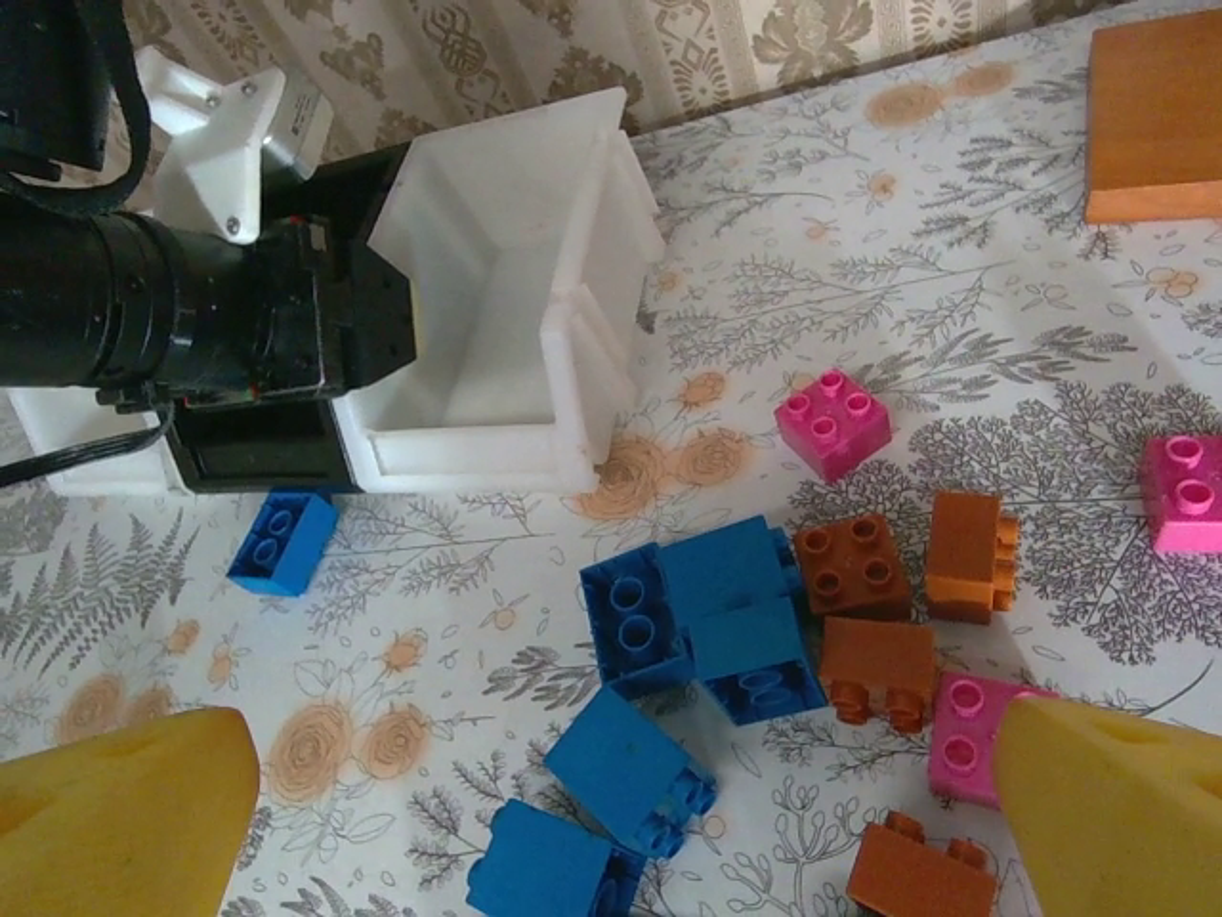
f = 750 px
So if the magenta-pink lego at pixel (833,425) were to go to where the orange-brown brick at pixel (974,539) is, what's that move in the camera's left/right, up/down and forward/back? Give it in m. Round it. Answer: 0.03 m to the right, 0.04 m down and 0.05 m back.
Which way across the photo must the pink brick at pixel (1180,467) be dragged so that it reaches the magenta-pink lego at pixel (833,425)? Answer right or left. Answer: Left.
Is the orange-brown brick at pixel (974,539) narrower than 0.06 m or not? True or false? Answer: True.
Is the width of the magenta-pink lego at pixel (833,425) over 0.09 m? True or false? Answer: False.
